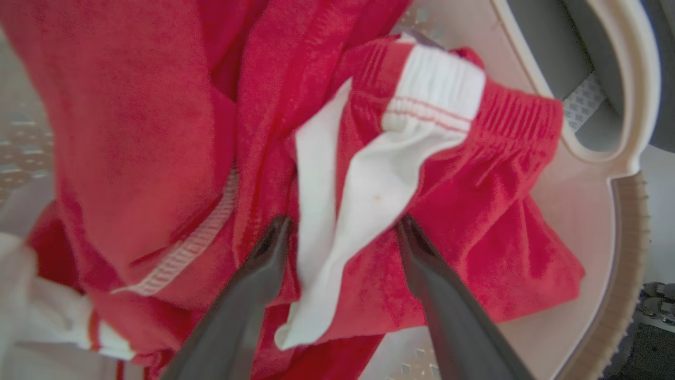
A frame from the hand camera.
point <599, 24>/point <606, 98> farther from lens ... point <606, 98>
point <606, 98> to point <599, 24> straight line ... 8.5 centimeters
